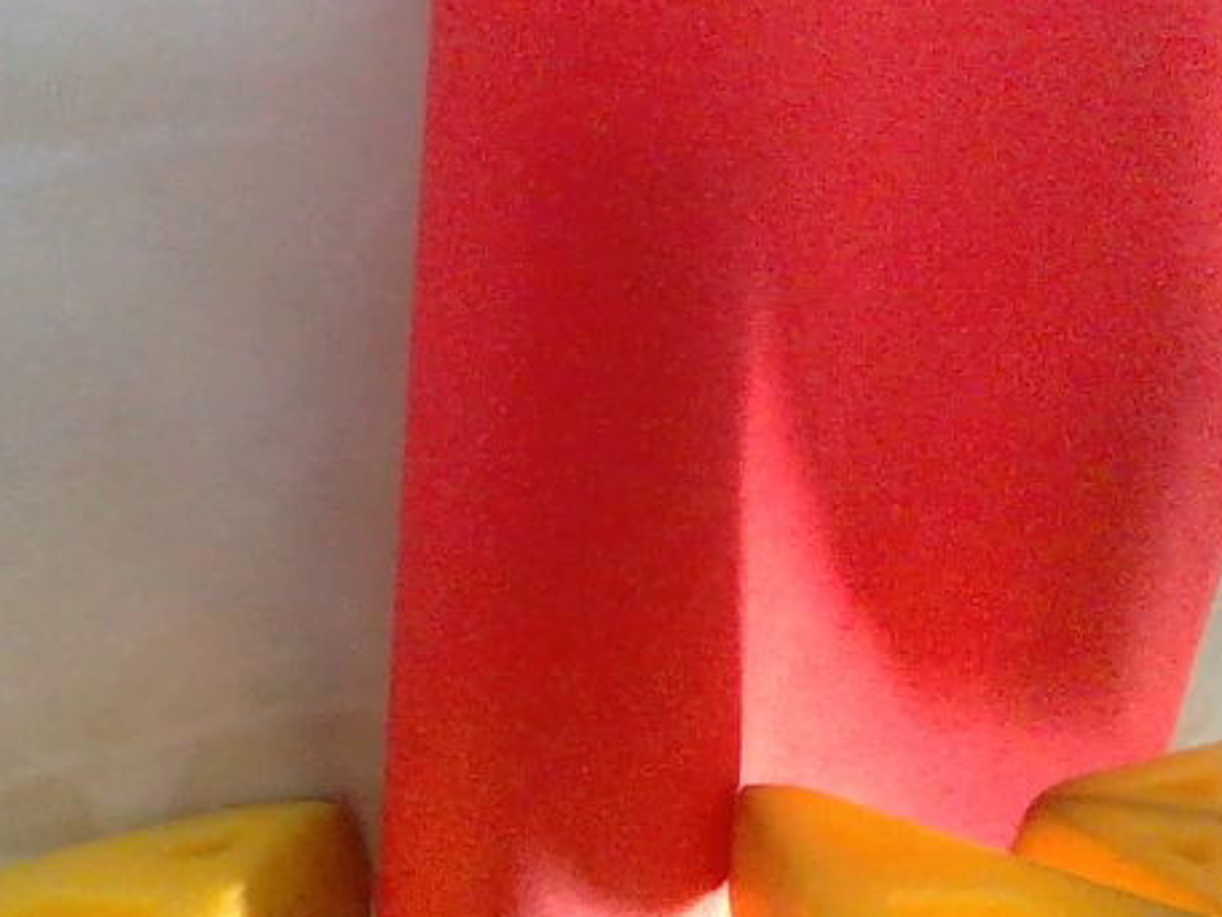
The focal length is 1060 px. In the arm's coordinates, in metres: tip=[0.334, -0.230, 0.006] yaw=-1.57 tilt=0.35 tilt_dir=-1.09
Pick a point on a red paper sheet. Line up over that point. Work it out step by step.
Red paper sheet: at (883, 156)
Going straight down, the gripper lands at: (524, 833)
Error right in the image ≈ 0.024 m
Error up in the image ≈ 0.058 m
Image right, in the arm's axes = (cos(yaw), sin(yaw)) = (cos(-1.57), sin(-1.57)) = (0.001, -1.000)
Image up, in the arm's axes = (-sin(yaw), cos(yaw)) = (1.000, 0.001)
Move = error right × image right + error up × image up = 0.024 × (0.001, -1.000) + 0.058 × (1.000, 0.001) = (0.058, -0.024) m
New position = tip + move = (0.334, -0.230) + (0.058, -0.024) = (0.392, -0.254) m
Length of the move = √(0.058² + (-0.024)²) = 0.063 m
Lined up before moving (within 0.02 m)? 0.063 ≥ 0.02, so no
